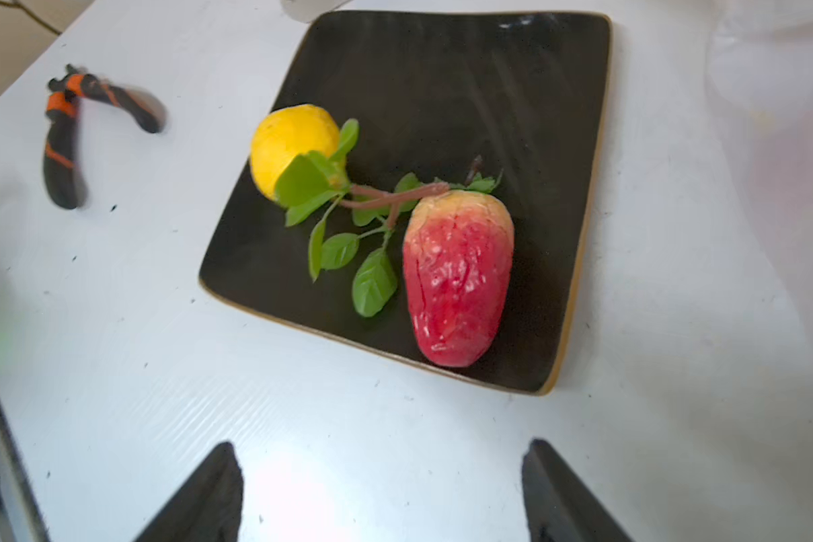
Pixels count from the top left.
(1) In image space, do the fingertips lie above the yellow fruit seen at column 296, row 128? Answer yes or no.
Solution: No.
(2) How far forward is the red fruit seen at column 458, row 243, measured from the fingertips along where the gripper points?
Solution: 103 mm.
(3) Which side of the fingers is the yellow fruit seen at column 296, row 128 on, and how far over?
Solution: Looks like 41 mm to the left.
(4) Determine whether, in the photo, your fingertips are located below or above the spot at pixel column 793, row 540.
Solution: The fingertips appear above the spot at pixel column 793, row 540 in the photo.
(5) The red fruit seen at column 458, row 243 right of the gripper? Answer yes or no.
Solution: yes
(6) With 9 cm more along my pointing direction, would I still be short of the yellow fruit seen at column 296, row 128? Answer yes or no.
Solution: yes
